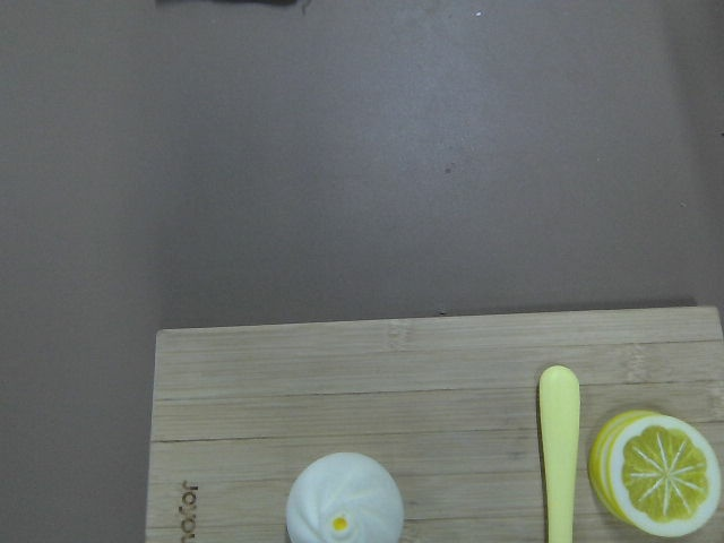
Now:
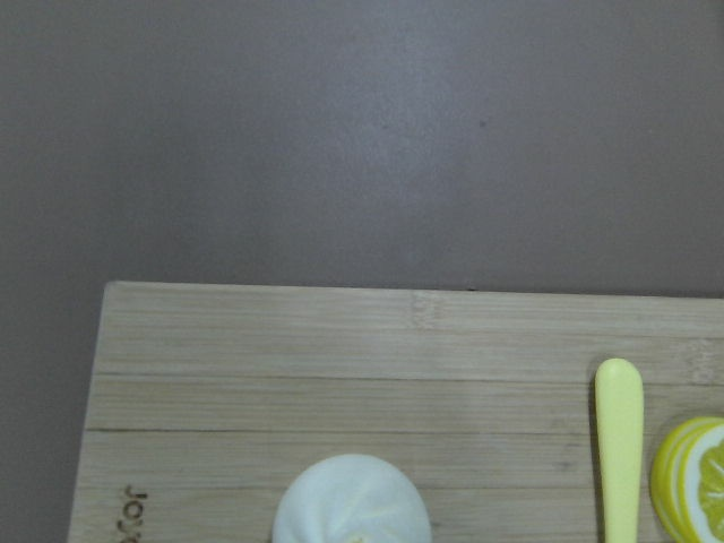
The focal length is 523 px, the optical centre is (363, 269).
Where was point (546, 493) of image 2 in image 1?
[501, 476]
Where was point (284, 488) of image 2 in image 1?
[296, 479]
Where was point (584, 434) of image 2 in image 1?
[532, 429]
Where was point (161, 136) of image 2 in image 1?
[189, 209]
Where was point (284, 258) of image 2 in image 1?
[290, 299]
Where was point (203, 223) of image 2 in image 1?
[226, 276]
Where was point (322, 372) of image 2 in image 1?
[321, 390]
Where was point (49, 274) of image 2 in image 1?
[117, 326]
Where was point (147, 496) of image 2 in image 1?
[198, 488]
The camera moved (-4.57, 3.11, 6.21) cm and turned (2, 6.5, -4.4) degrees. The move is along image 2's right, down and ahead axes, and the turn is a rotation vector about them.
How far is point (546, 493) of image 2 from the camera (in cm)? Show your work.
In image 1: (501, 476)
Lens distortion: small
With the camera's turn undone = (501, 476) rotated by (-2, -6.5, 4.4) degrees = (424, 500)
Parallax in x = 424 - 546 = -122 px
Pixels from centre = 424 - 363 = 61 px
Depth = (focal length * move right - pixels from centre * move ahead) / parallax = (523 * (-4.57) - 61 * 6.21) / (-122) = (-2390.11 - 378.81) / (-122) = -2768.92 / (-122) = 22.7 cm
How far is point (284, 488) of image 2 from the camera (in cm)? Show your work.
In image 1: (296, 479)
Lens distortion: small
With the camera's turn undone = (296, 479) rotated by (-2, -6.5, 4.4) degrees = (216, 497)
Parallax in x = 216 - 284 = -68 px
Pixels from centre = 216 - 363 = -147 px
Depth = (focal length * move right - pixels from centre * move ahead) / parallax = (523 * (-4.57) - (-147) * 6.21) / (-68) = (-2390.11 - (-912.87)) / (-68) = -1477.24 / (-68) = 21.7 cm
